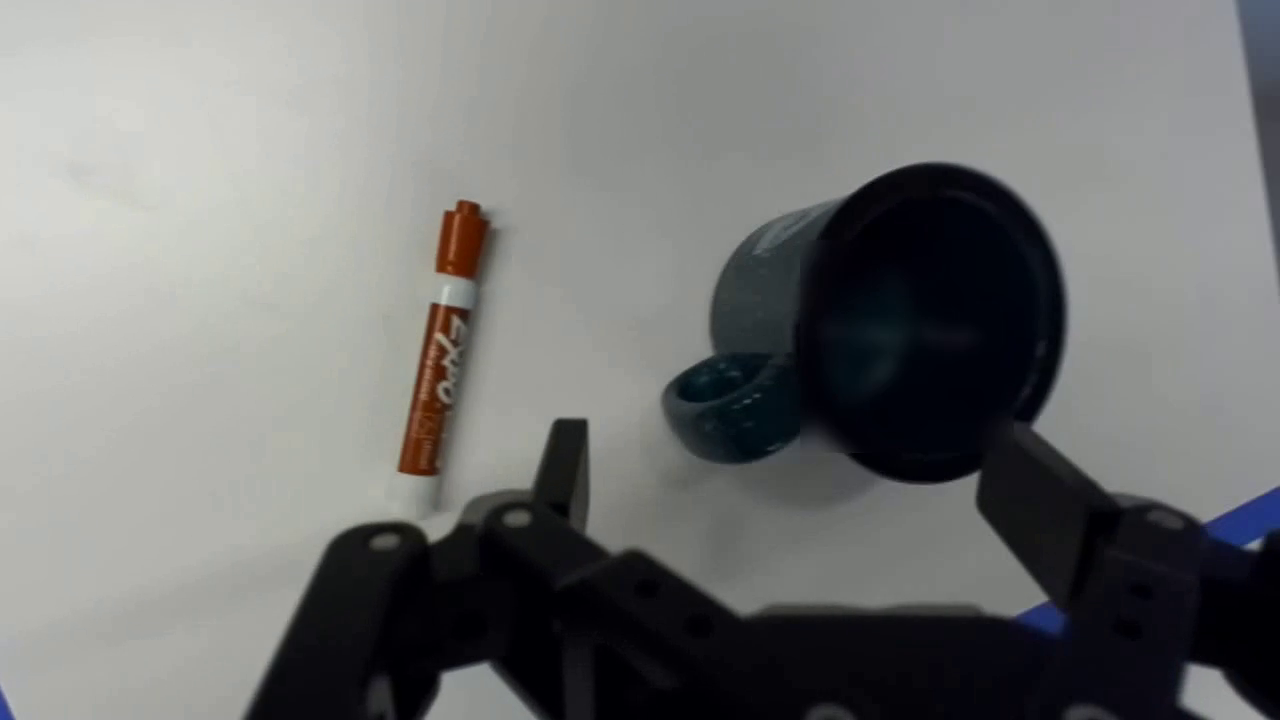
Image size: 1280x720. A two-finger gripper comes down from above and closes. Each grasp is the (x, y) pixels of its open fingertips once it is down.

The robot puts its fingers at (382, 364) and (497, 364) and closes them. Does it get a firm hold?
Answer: Yes

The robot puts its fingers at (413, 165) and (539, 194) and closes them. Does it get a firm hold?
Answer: No

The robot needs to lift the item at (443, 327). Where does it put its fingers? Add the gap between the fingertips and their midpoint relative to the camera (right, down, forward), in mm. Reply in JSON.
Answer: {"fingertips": [[373, 341], [506, 373]], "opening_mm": 51, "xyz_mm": [-78, -2, 284]}

